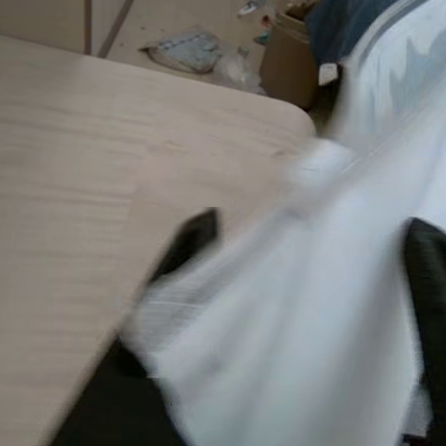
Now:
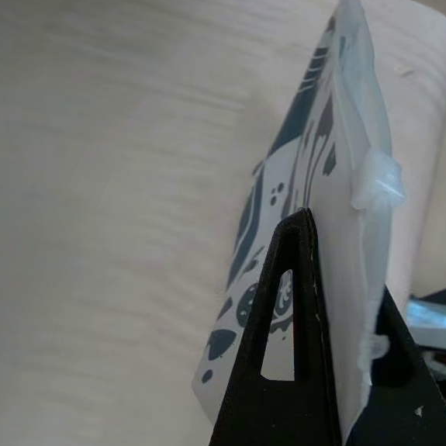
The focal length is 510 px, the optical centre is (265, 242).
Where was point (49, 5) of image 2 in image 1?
out of view
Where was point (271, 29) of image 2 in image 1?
[141, 130]
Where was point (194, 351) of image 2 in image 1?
out of view
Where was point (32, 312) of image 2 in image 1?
out of view
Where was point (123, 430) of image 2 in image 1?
out of view
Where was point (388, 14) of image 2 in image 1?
[246, 108]
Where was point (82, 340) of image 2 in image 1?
out of view
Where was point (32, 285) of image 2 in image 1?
out of view
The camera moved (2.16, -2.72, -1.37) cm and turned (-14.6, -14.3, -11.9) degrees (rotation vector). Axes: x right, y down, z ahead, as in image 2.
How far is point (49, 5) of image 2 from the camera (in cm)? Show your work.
In image 1: out of view, so can't triangulate
Estimated depth: about 31.0 cm
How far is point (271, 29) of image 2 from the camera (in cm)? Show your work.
In image 1: (141, 130)
Lens distortion: small
Corrected for the turn = (141, 130) rotated by (14.6, 14.3, 11.9) degrees = (306, -25)
Parallax in y = -25 - 29 = -54 px
Pixels from centre = -25 - 242 = -267 px
Depth = (focal length * move down - pixels from centre * move ahead) / parallax = (510 * (-2.72) - (-267) * (-1.37)) / (-54) = (-1387.2 - 365.79) / (-54) = -1752.99 / (-54) = 32.5 cm
